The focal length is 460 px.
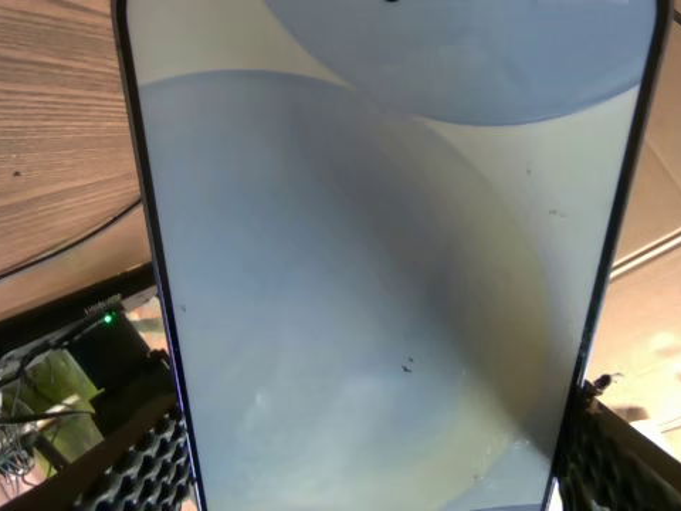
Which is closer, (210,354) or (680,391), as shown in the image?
(210,354)

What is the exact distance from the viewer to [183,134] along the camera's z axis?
0.069 m

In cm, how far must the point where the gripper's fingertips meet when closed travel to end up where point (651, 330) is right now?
89.0

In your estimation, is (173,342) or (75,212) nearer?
(173,342)

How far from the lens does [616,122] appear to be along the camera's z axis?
0.065m

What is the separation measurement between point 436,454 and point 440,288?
0.119ft

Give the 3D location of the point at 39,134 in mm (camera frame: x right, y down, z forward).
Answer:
(-139, -56, 216)

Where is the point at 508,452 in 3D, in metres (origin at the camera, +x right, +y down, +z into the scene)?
(0.033, 0.038, 0.088)

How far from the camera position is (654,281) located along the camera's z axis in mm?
765

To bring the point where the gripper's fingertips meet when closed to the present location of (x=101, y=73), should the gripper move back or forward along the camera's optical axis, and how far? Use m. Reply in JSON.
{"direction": "forward", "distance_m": 0.112}

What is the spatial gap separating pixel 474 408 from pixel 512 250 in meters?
0.032

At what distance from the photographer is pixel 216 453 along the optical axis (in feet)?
0.299

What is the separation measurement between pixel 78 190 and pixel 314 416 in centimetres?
26.3

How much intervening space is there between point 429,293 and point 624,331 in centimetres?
89.3

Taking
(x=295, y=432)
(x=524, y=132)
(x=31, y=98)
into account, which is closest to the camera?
(x=524, y=132)

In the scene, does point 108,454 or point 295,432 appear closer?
point 108,454

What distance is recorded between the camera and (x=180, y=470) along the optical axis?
88 millimetres

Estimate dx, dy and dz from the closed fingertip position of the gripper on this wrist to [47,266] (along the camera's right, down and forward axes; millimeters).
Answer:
(-225, -26, 262)

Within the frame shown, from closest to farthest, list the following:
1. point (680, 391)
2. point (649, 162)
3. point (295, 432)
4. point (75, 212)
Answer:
point (295, 432) < point (75, 212) < point (649, 162) < point (680, 391)

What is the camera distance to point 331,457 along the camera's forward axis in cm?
9.1

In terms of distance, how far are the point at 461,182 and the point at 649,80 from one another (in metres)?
0.029

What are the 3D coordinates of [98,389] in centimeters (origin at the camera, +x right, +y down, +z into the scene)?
(-22.1, 12.3, 42.7)

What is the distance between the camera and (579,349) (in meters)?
0.080

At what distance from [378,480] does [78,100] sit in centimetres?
21.0

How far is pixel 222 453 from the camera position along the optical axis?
9.1cm

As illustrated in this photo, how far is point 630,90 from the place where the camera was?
6.4 cm

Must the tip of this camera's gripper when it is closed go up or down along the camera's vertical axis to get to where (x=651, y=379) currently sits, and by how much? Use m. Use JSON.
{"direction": "down", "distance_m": 0.193}
